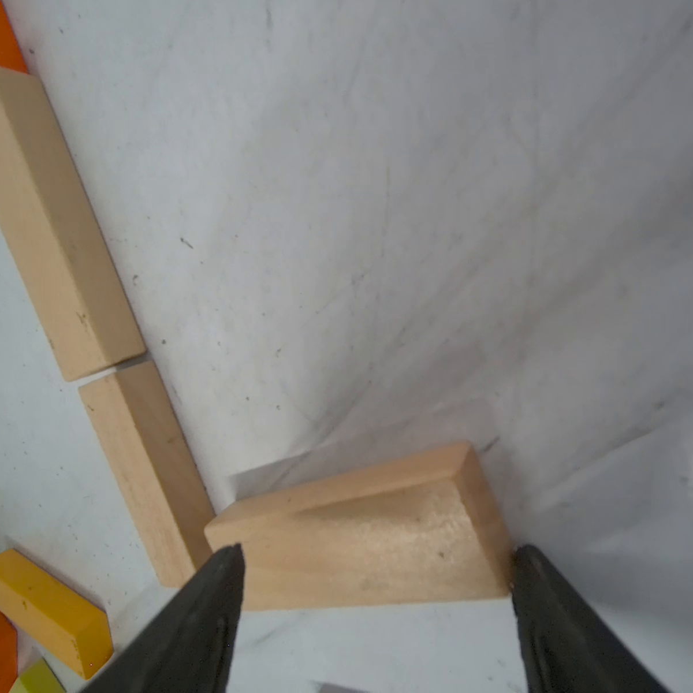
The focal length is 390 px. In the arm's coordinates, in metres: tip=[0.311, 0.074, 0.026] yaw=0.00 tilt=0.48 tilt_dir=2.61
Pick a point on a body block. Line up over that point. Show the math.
Body block: at (365, 535)
Where the gripper would land: (382, 564)
Offset right in the image ≈ -0.005 m
Offset up in the image ≈ 0.007 m
Image right, in the arm's axes = (cos(yaw), sin(yaw)) = (cos(0.00), sin(0.00)) = (1.000, 0.000)
Image up, in the arm's axes = (-sin(yaw), cos(yaw)) = (0.000, 1.000)
Move = offset right × image right + offset up × image up = -0.005 × (1.000, 0.000) + 0.007 × (0.000, 1.000) = (-0.005, 0.007) m
Target = tip + move = (0.311, 0.074) + (-0.005, 0.007) = (0.306, 0.081) m
Length of the move = √((-0.005)² + 0.007²) = 0.009 m
Lined up before the move (within 0.02 m)? 0.009 < 0.02, so yes
